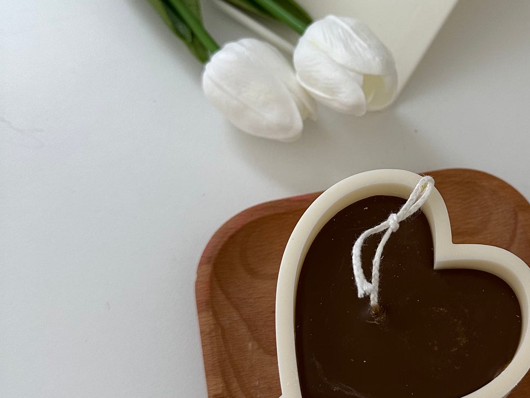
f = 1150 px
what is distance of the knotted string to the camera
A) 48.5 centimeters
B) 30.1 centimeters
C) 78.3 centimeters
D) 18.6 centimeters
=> B)
